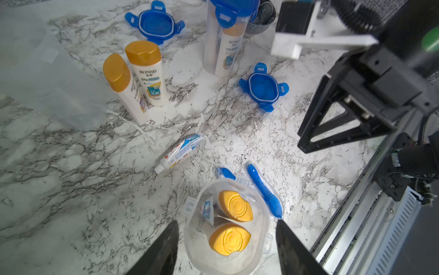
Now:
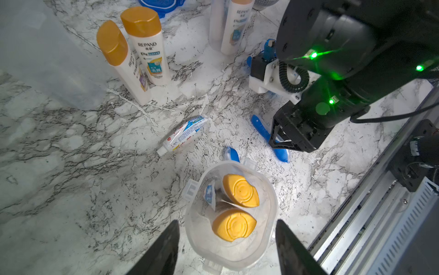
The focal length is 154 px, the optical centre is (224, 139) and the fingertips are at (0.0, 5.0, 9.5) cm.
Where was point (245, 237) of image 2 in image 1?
[240, 251]
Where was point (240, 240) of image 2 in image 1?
[235, 254]
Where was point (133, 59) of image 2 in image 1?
[134, 85]
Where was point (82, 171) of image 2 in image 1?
[79, 190]
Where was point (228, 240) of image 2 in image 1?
[225, 255]
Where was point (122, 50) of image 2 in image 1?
[126, 78]
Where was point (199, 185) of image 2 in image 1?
[197, 202]
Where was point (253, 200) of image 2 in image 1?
[247, 215]
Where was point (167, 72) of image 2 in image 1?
[165, 94]
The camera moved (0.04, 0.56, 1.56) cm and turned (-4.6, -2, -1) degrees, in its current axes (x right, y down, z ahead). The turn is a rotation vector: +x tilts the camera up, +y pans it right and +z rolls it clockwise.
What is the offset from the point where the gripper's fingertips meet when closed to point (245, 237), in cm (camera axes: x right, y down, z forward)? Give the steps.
Match in image 1: (240, 251)
Lens distortion: small
Without the rotation = (240, 251) rotated by (4.6, 2, 1) degrees = (243, 234)
Shift in y = 234 - 237 = -3 px, too small to triangulate
Depth ≈ 13.8 cm
Right of the camera ≈ 1.9 cm
Down from the camera ≈ 8.2 cm
Offset = (right, down, depth) - fingertips = (1.9, 8.2, 13.8) - (0.0, 5.0, 9.5) = (1.9, 3.2, 4.3) cm
Between the fingers? no
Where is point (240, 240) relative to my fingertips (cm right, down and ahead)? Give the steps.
Match in image 1: (235, 254)
Lens distortion: small
Without the rotation = (235, 254) rotated by (4.6, 2, 1) degrees = (238, 236)
Shift in y = 236 - 240 = -4 px, too small to triangulate
Depth ≈ 14.3 cm
Right of the camera ≈ 1.5 cm
Down from the camera ≈ 8.8 cm
Offset = (right, down, depth) - fingertips = (1.5, 8.8, 14.3) - (0.0, 5.0, 9.5) = (1.5, 3.8, 4.8) cm
Between the fingers? no
